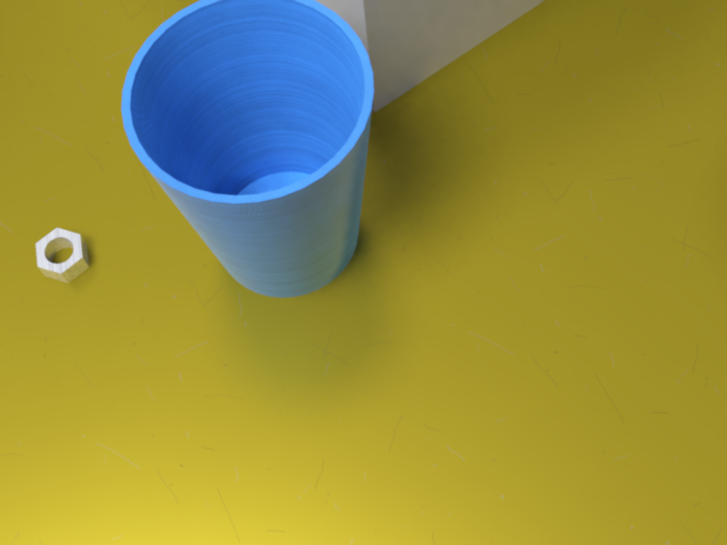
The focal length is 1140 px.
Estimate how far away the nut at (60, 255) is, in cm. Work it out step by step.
True size ~ 2.2 cm
Edge pixels: (41, 271), (83, 239)
Apparent size = sqrt((83 - 41)**2 + (271 - 239)**2) = 53 px
Distance = focal length * true size / apparent size = 1140 * 2.2 / 53 = 47.3 cm
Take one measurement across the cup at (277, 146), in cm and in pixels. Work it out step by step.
True size ~ 8.4 cm
Edge pixels: (125, 130), (366, 156)
Apparent size = sqrt((366 - 125)**2 + (156 - 130)**2) = 242 px
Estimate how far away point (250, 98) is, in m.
0.457
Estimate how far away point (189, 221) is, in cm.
42.2
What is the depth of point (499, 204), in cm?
49.1
